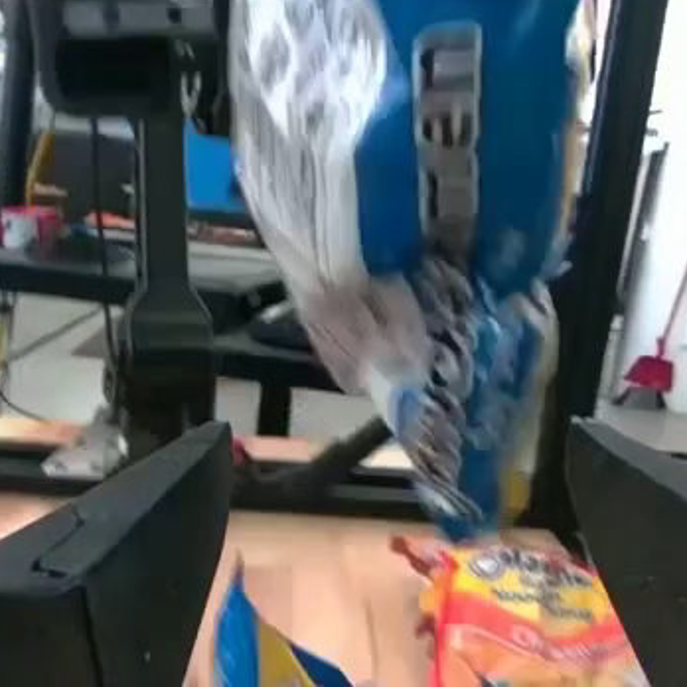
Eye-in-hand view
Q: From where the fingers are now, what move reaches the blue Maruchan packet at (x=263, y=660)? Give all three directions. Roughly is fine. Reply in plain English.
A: To get to the blue Maruchan packet at (x=263, y=660): 31 mm to the left, 80 mm down and 30 mm forward.
